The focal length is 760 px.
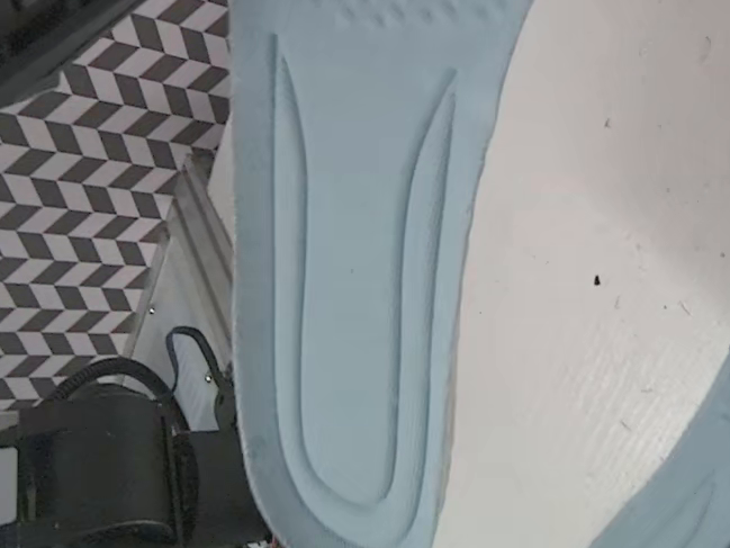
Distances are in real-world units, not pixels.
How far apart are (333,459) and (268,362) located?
0.027m

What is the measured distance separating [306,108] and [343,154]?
1.2 centimetres

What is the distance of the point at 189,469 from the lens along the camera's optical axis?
0.424 meters

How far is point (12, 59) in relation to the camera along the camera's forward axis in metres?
0.154

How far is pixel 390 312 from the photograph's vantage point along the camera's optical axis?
6.59 inches

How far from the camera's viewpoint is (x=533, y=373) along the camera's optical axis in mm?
303

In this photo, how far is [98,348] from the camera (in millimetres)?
735

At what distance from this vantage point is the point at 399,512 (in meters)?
0.185

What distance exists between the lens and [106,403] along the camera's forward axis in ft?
1.327

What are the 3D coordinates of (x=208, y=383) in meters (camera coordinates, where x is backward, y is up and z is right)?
(-0.551, -0.067, -0.107)

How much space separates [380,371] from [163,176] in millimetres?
528

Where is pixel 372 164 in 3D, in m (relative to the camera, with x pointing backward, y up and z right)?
(-0.156, 0.022, 0.002)

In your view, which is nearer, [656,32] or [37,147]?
[656,32]

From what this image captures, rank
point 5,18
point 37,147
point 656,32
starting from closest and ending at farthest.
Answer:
point 5,18 → point 656,32 → point 37,147

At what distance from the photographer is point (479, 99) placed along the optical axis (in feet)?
0.453

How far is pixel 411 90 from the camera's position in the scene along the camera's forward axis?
14.5 cm

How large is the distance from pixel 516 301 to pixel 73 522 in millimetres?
226

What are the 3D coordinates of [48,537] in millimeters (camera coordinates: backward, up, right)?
(-372, -108, -142)

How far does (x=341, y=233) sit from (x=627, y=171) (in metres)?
0.145

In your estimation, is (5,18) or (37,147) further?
(37,147)

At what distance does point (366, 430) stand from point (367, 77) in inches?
3.07

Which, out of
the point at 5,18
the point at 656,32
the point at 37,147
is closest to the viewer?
the point at 5,18
